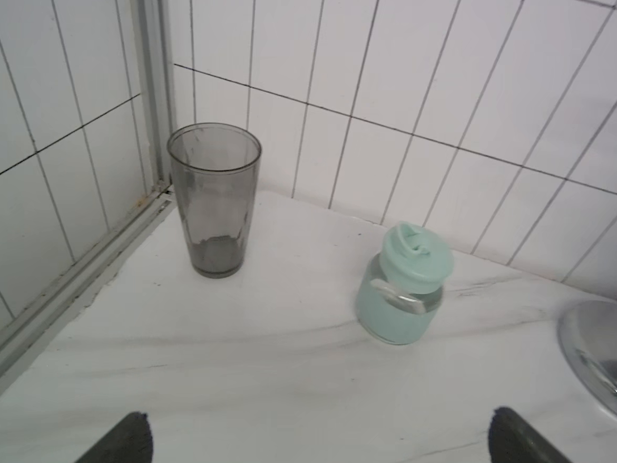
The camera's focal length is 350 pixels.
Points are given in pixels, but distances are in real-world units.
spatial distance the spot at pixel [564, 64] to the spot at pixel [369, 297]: 29.7 cm
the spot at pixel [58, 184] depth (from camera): 38.7 cm
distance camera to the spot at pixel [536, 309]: 43.1 cm
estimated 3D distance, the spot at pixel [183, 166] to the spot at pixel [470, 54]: 31.3 cm
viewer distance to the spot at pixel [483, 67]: 37.5 cm
